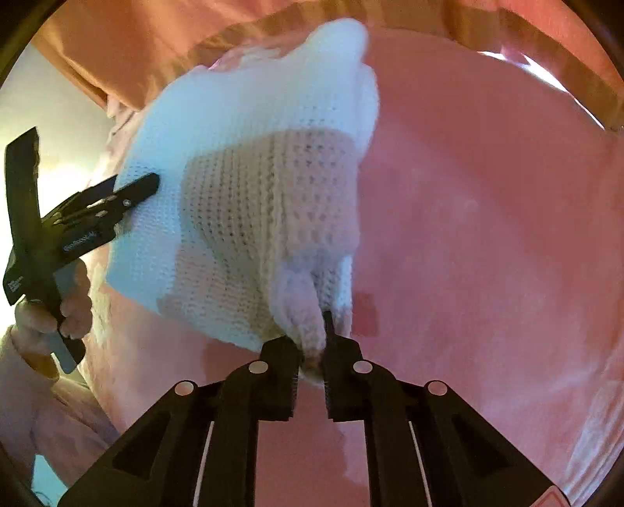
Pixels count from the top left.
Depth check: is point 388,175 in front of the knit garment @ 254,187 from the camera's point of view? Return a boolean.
False
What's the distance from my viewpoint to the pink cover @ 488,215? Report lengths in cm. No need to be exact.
Approx. 12 centimetres.
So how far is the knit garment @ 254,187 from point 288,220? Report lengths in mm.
Approx. 29 millimetres.
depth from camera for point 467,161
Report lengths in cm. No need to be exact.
Approx. 14 centimetres.
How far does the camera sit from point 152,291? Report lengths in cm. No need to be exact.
Approx. 14 centimetres.
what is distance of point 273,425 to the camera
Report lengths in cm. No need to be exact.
Approx. 12 centimetres.
